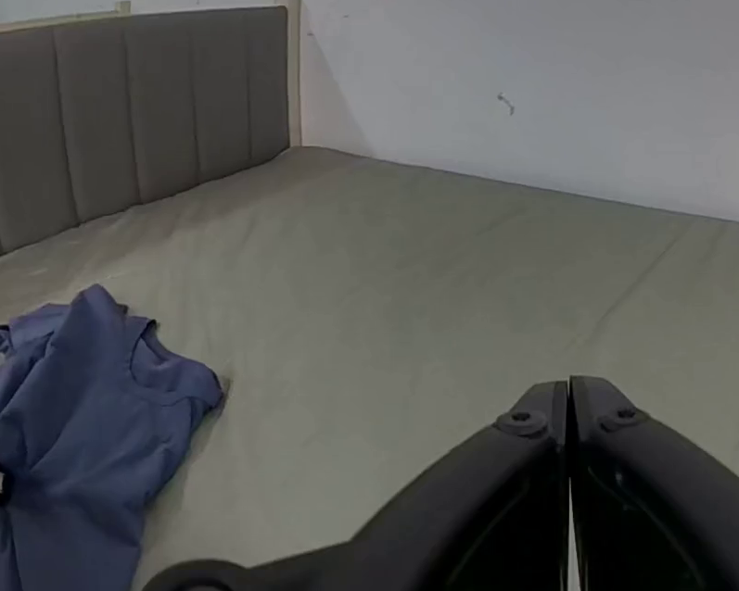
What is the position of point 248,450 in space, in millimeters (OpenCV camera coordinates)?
(-121, 147, 499)

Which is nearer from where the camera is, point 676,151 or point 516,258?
point 516,258

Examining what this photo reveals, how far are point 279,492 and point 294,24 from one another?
1.166 meters

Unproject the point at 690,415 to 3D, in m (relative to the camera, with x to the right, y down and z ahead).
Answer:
(0.305, 0.138, 0.460)

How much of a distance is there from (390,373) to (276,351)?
13.7cm

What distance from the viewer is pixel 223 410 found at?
0.547m

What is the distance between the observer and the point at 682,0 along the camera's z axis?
2.394 ft

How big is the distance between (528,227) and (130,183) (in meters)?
0.788

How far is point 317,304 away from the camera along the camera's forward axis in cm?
71.2

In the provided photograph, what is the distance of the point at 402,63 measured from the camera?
114.6 centimetres

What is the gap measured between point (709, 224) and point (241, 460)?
2.849 feet

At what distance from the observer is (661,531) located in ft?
0.218

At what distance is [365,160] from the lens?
1.250 m

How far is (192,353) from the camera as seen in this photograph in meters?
0.628

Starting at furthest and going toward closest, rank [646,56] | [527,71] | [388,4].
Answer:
[388,4] → [527,71] → [646,56]

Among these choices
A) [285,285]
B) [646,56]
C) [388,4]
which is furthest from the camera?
[388,4]

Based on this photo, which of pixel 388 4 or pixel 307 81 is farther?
pixel 307 81

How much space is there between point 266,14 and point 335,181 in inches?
18.02

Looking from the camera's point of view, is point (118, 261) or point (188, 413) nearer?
point (188, 413)

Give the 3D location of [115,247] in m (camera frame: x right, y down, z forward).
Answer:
(-0.439, -0.053, 0.866)

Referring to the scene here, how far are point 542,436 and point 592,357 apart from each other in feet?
1.738

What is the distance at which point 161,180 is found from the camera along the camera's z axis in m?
1.088

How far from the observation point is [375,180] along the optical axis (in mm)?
1126
